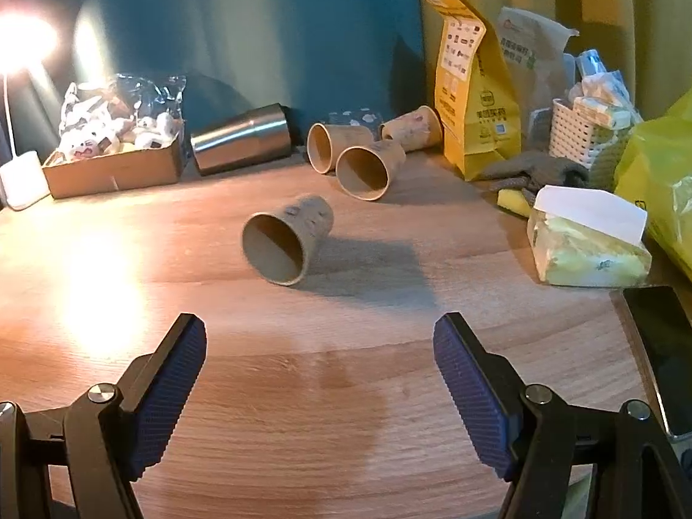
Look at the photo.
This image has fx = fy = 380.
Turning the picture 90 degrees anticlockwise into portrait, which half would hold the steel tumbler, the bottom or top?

Bottom

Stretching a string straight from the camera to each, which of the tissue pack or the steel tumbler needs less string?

The tissue pack

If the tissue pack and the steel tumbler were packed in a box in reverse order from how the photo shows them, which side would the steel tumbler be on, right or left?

Right

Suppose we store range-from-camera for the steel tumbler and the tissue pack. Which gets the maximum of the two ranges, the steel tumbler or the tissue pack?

The steel tumbler

